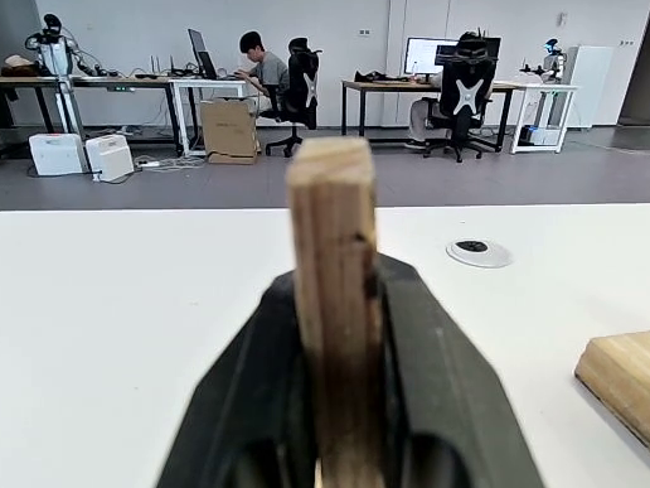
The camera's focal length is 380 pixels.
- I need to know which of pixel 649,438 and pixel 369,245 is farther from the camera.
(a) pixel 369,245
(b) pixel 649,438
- b
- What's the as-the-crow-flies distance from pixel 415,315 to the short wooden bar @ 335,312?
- 0.014 m
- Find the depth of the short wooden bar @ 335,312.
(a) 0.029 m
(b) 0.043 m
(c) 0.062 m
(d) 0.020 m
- c
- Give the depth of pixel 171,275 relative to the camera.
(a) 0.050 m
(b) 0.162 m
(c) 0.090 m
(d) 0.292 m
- d
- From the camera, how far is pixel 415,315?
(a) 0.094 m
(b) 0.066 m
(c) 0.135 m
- b
